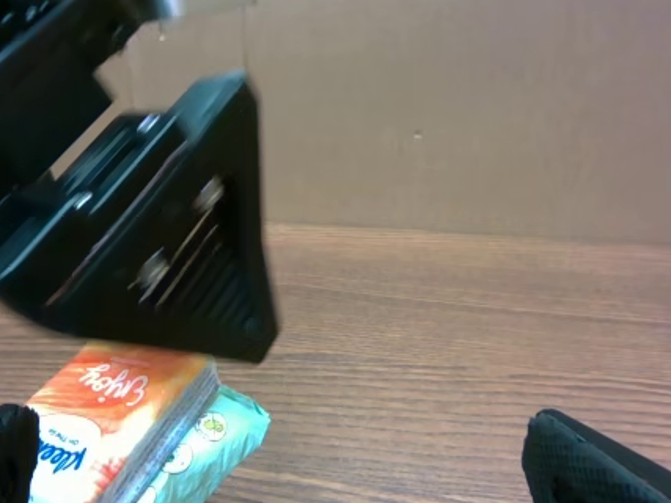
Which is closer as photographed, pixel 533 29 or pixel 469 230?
pixel 533 29

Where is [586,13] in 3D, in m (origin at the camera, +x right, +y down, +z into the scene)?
(0.240, -0.230, 0.513)

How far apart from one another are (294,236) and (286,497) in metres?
0.36

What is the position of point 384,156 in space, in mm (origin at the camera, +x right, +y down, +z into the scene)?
(54, -109, 593)

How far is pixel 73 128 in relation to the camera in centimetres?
10.1

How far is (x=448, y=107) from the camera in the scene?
0.56 meters

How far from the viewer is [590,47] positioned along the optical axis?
1.726 feet

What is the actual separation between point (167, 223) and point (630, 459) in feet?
0.28

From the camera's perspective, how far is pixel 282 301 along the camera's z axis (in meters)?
0.48

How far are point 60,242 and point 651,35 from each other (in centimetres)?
59.4

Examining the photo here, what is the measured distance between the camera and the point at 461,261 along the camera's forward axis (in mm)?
562

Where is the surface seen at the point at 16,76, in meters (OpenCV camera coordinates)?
(-0.059, -0.033, 0.089)

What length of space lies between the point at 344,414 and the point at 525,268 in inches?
11.60

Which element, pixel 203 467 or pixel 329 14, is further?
pixel 329 14

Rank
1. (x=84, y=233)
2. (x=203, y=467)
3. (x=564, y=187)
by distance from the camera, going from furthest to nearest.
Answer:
(x=564, y=187) → (x=203, y=467) → (x=84, y=233)

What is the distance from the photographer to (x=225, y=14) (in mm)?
546

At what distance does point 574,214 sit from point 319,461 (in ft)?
1.42

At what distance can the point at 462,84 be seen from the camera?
0.55 metres

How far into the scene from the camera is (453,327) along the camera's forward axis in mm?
452

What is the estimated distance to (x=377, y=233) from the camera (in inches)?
24.59

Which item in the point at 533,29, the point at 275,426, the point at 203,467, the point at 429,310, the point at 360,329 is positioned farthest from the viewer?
the point at 533,29

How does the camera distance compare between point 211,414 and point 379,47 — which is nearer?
point 211,414

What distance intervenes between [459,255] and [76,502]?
48.6 centimetres
